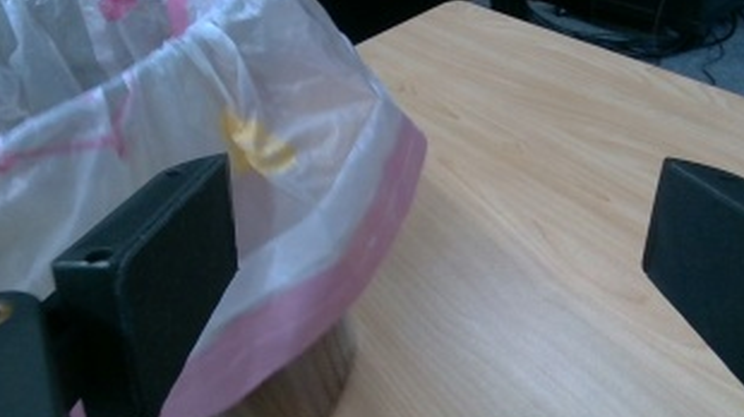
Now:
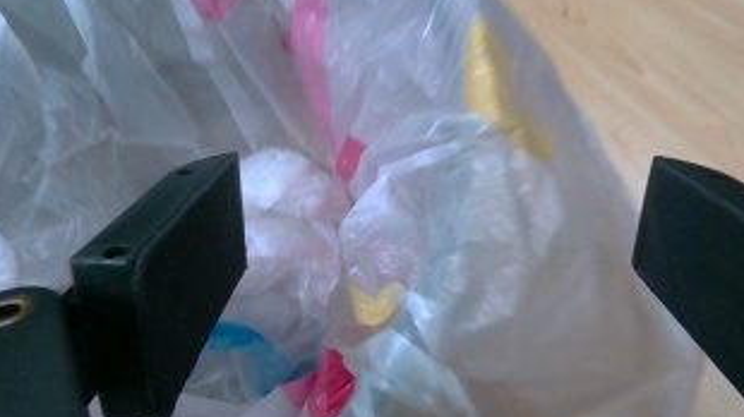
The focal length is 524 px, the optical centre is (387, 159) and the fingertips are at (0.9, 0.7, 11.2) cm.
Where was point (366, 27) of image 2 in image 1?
out of view
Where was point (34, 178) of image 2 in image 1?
out of view
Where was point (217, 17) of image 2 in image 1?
[117, 18]
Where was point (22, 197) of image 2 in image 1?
out of view
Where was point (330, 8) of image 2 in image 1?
out of view
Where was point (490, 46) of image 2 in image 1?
out of view
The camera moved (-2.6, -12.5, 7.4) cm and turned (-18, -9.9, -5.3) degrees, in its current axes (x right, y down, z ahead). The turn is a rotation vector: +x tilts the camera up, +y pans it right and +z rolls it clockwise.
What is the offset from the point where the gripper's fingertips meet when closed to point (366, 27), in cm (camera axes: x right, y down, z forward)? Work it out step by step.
In image 1: out of view, so can't triangulate
Depth by eye ~ 14.3 cm
Right of the camera = (x - centre x) * depth / focal length = (366 - 387) * 14.3 / 524 = -0.6 cm
Down from the camera = (y - centre y) * depth / focal length = (27 - 159) * 14.3 / 524 = -3.6 cm
From the fingertips = (right, down, depth) - fingertips = (-0.6, -3.6, 14.3) - (0.9, 0.7, 11.2) = (-1.5, -4.3, 3.1) cm
Between the fingers? no
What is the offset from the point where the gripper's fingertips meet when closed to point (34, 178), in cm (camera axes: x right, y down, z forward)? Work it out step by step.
In image 1: out of view, so can't triangulate
Depth by eye ~ 19.0 cm
Right of the camera = (x - centre x) * depth / focal length = (34 - 387) * 19.0 / 524 = -12.8 cm
Down from the camera = (y - centre y) * depth / focal length = (178 - 159) * 19.0 / 524 = 0.7 cm
From the fingertips = (right, down, depth) - fingertips = (-12.8, 0.7, 19.0) - (0.9, 0.7, 11.2) = (-13.7, 0.0, 7.8) cm
Between the fingers? no
